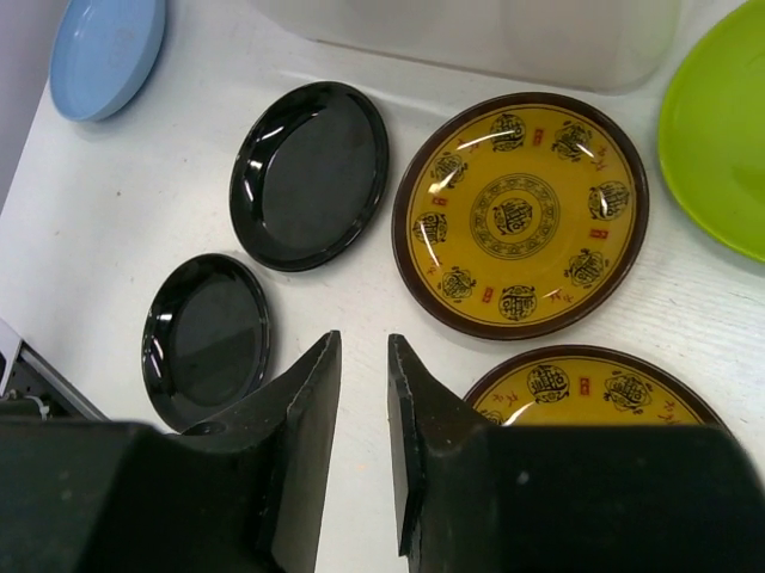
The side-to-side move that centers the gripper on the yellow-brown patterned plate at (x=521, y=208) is 3.6 inches right.
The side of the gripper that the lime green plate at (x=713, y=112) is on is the right.
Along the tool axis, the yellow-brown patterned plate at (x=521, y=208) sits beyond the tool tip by 5.5 inches.
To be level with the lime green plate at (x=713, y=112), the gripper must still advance 5.7 inches.
